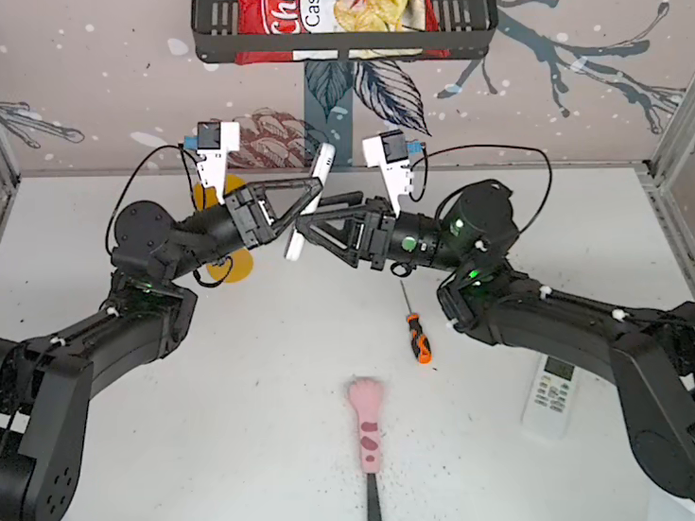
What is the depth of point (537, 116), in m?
1.208
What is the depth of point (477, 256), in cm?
70.2
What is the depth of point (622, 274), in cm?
108.8
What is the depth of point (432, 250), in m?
0.749
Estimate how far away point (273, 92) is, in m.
1.155
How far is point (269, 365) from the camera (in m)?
0.978
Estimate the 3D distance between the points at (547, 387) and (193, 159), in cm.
57.8
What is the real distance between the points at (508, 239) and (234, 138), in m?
0.303
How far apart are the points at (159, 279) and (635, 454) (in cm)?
45.7
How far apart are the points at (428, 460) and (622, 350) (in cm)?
43.8
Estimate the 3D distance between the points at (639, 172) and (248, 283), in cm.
74.0
